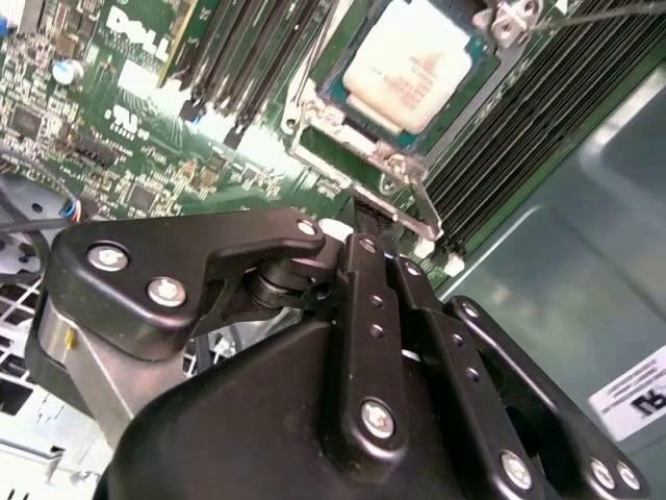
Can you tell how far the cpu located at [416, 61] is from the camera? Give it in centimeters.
16.8 cm
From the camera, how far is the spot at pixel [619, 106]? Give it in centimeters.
18.5 cm
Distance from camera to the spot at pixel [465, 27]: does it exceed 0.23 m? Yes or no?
no
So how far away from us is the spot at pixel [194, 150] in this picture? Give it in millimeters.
195 mm
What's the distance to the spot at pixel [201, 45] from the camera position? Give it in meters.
0.166 m
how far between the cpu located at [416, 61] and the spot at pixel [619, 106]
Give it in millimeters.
98 mm
